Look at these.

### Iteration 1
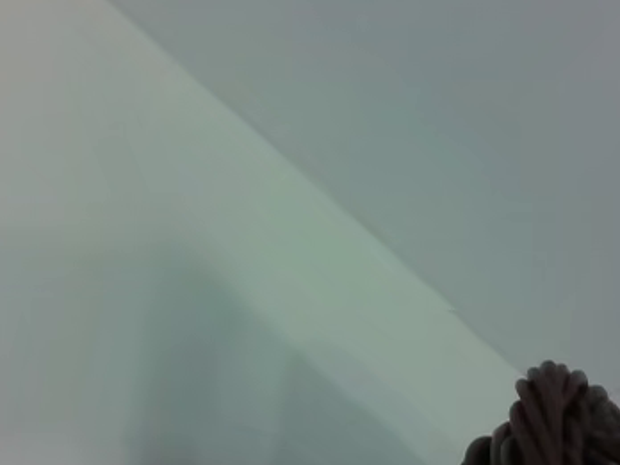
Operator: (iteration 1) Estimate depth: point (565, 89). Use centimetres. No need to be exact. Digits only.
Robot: 42

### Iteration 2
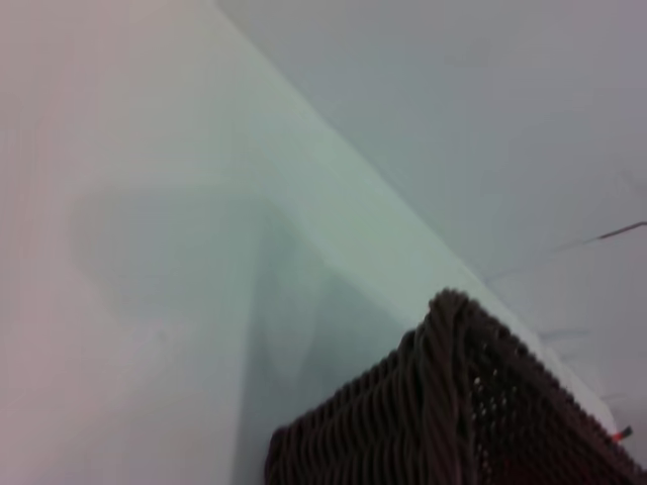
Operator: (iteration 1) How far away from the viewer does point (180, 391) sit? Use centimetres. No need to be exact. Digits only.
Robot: 32
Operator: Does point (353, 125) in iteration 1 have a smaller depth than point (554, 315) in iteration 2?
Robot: yes
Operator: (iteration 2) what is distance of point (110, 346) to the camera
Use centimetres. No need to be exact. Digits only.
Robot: 22
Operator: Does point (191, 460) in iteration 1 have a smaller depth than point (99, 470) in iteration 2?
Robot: no
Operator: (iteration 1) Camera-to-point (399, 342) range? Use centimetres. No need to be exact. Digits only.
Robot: 47
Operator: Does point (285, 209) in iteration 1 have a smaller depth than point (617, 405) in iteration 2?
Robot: yes
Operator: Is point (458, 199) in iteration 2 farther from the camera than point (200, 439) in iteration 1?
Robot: yes
